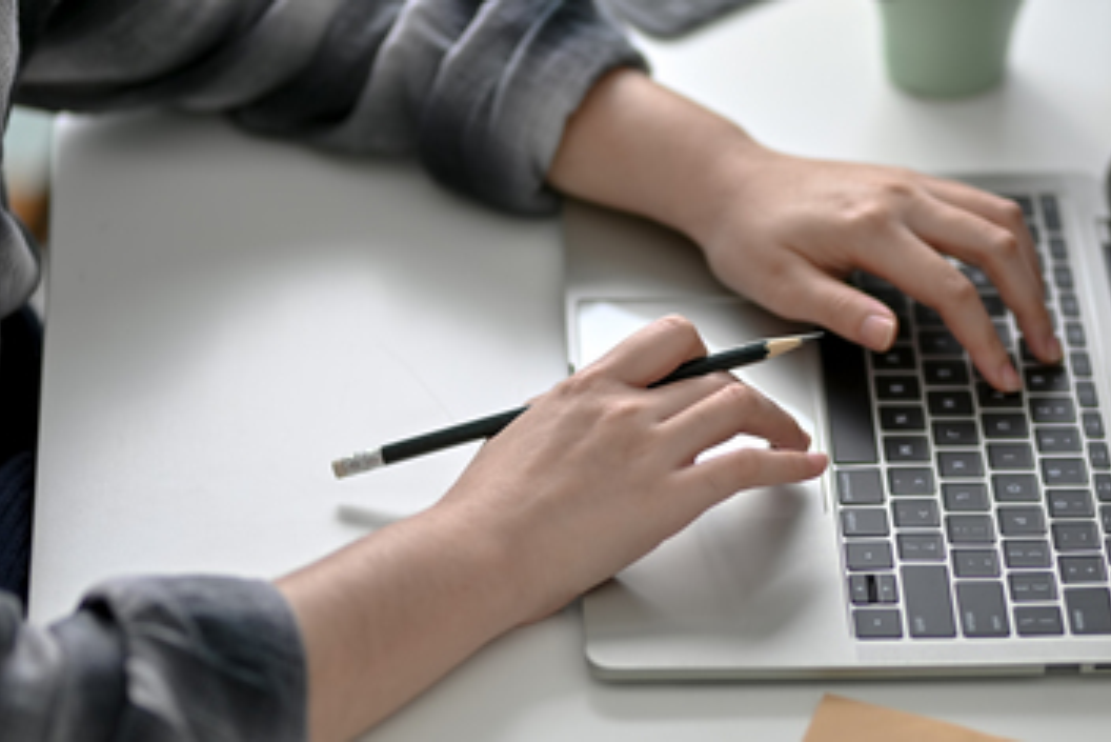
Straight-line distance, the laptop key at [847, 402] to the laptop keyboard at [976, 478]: 66 mm.
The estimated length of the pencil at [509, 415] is 191 mm.
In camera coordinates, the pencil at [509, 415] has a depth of 917 mm.
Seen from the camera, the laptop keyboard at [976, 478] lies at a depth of 919 mm.
